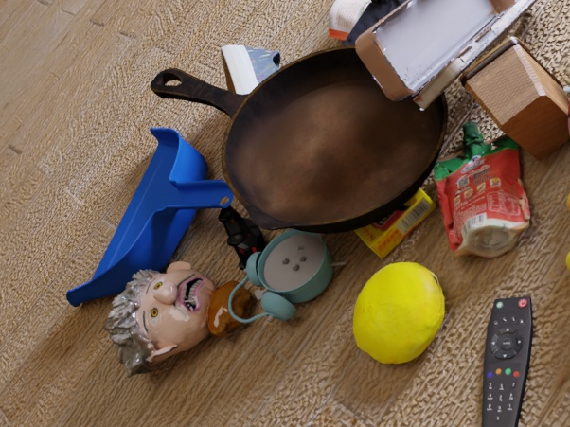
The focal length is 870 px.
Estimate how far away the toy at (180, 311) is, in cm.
90.9
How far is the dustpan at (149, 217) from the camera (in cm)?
100.9
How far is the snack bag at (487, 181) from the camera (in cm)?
80.3
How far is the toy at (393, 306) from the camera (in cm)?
76.8
